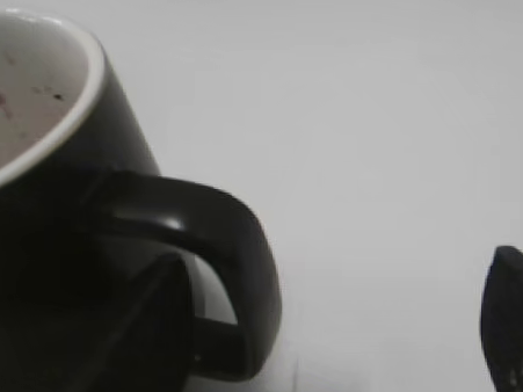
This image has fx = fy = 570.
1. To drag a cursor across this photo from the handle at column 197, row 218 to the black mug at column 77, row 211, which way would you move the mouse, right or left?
Left
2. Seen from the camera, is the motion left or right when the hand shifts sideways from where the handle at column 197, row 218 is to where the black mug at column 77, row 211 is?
Left
